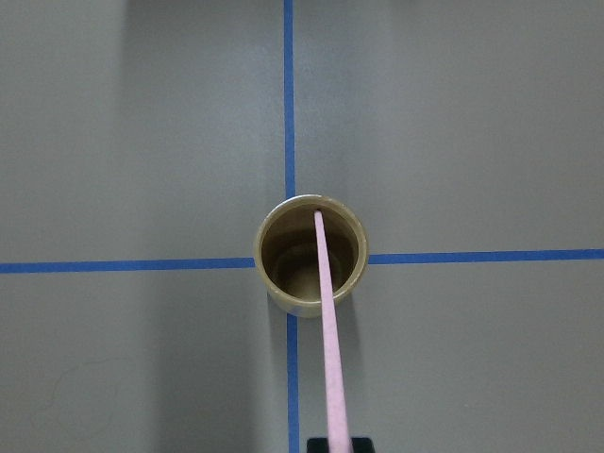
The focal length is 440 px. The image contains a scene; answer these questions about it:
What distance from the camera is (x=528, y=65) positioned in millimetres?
488

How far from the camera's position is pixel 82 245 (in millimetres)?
450

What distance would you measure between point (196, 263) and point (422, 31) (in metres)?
0.360

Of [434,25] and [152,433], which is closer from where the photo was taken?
[152,433]

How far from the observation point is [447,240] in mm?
447

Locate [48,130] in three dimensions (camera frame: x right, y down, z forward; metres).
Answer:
(-0.278, -0.103, 0.476)

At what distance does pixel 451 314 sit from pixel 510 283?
0.069m

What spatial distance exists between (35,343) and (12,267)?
82 millimetres

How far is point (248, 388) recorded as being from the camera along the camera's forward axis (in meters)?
0.424

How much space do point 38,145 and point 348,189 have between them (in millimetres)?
339

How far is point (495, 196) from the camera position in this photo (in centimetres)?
45.6

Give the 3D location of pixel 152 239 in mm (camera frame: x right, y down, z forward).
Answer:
(-156, 15, 452)

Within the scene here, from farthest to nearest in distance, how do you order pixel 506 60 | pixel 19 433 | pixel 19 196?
1. pixel 506 60
2. pixel 19 196
3. pixel 19 433

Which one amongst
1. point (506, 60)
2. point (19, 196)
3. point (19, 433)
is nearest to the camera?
point (19, 433)

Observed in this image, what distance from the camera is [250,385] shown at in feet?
1.392

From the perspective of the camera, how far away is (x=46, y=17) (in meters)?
0.507

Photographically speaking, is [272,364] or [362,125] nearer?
[272,364]

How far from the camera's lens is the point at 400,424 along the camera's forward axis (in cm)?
41.3

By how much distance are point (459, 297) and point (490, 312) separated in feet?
0.110

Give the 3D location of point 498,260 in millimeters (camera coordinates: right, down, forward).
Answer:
(199, 37, 444)

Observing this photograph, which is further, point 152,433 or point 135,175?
point 135,175

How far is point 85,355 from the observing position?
42.9 centimetres

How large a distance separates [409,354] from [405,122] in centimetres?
24.3
